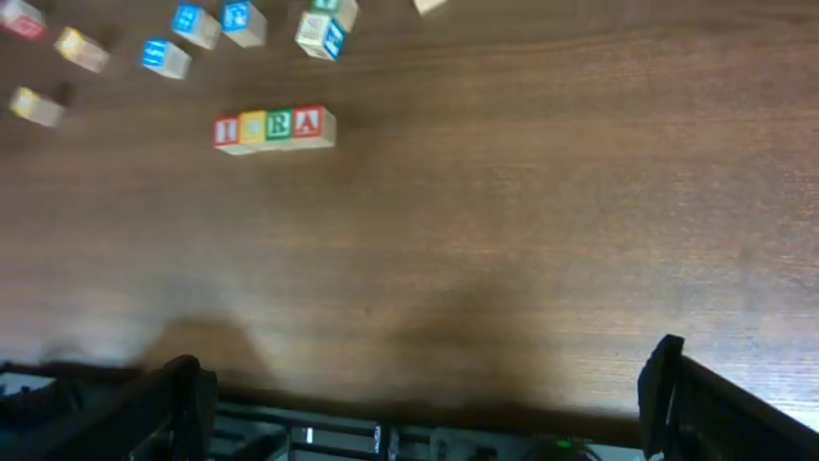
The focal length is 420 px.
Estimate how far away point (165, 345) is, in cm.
44.2
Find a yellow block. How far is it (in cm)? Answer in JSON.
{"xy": [251, 119], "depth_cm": 40.7}
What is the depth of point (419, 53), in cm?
40.0
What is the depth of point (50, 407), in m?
0.396
